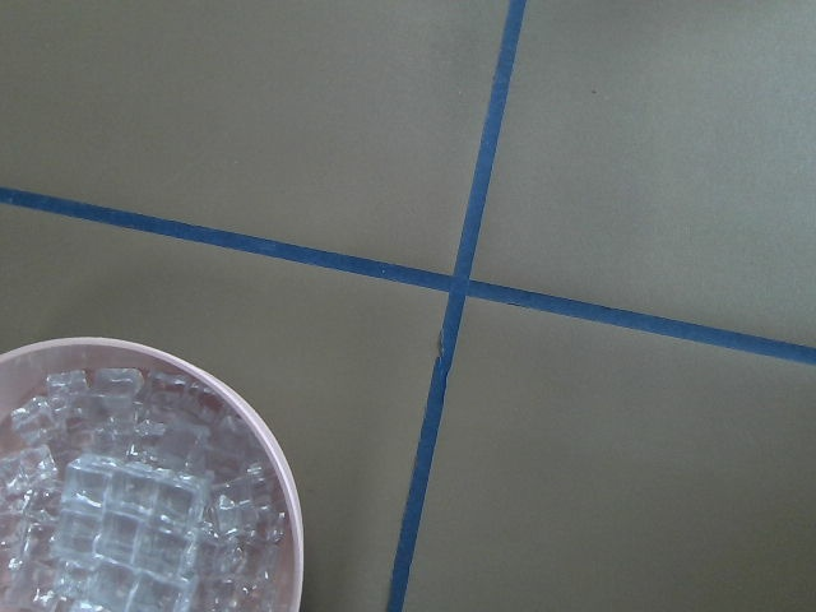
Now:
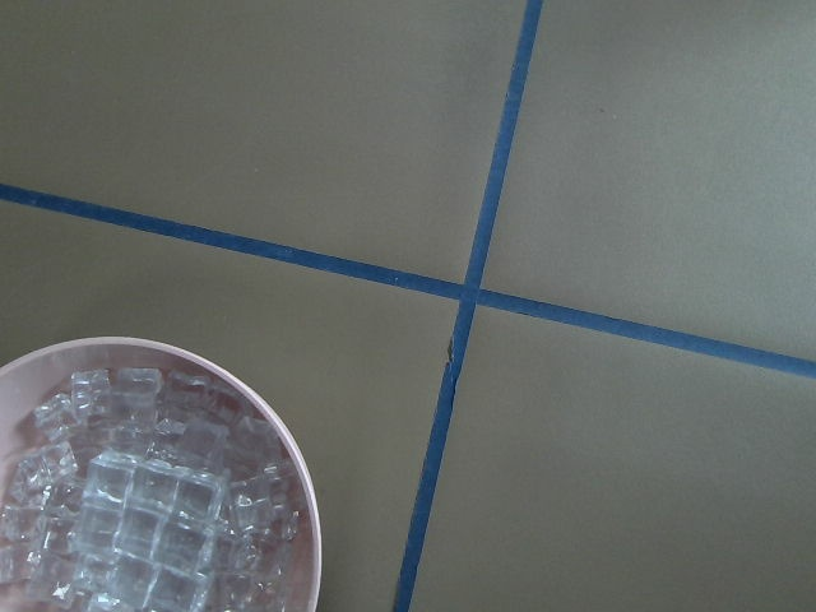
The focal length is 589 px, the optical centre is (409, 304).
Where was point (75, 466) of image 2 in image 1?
[55, 469]
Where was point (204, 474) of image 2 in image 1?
[186, 477]
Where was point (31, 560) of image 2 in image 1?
[12, 566]
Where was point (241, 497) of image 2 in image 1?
[223, 500]
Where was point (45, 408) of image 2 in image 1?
[22, 411]
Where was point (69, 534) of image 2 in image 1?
[51, 540]
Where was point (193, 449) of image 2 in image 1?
[173, 451]
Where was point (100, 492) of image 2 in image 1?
[79, 496]
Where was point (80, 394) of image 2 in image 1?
[56, 396]
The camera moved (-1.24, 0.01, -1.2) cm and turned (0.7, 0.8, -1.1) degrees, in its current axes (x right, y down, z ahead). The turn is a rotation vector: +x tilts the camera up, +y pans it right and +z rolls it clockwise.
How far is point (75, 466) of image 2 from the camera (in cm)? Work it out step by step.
Match in image 1: (55, 469)
Lens distortion: small
Corrected for the turn = (55, 469) rotated by (-0.7, -0.8, 1.1) degrees = (39, 471)
Disparity in x = 39 - 75 = -36 px
Pixels from centre = 39 - 409 = -370 px
Depth = (focal length * move right - pixels from centre * move ahead) / disparity = (589 * (-1.24) - (-370) * (-1.2)) / (-36) = (-730.36 - 444) / (-36) = -1174.36 / (-36) = 32.6 cm
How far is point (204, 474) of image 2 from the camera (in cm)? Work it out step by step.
Match in image 1: (186, 477)
Lens distortion: small
Corrected for the turn = (186, 477) rotated by (-0.7, -0.8, 1.1) degrees = (172, 481)
Disparity in x = 172 - 204 = -32 px
Pixels from centre = 172 - 409 = -237 px
Depth = (focal length * move right - pixels from centre * move ahead) / disparity = (589 * (-1.24) - (-237) * (-1.2)) / (-32) = (-730.36 - 284.4) / (-32) = -1014.76 / (-32) = 31.7 cm
